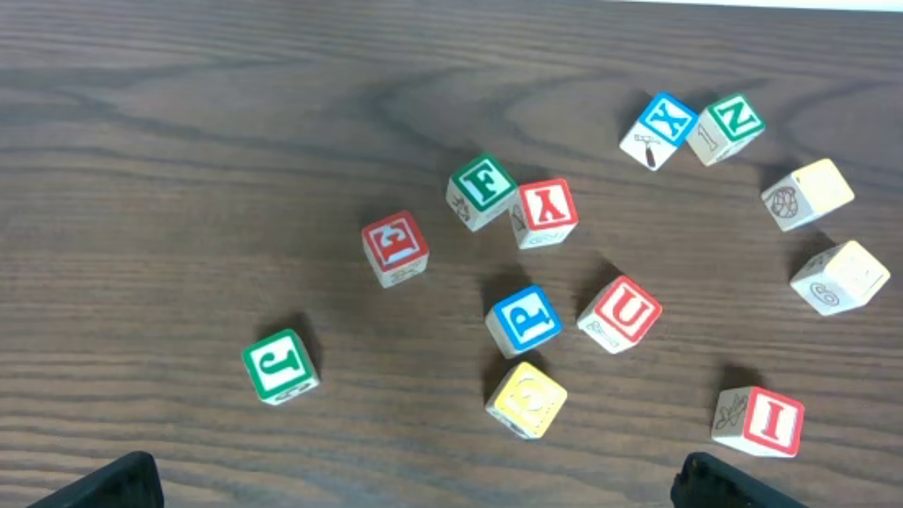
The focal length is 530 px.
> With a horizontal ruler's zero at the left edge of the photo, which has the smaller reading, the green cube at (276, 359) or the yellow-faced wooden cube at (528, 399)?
the green cube
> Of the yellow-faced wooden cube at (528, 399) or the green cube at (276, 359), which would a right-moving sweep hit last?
the yellow-faced wooden cube
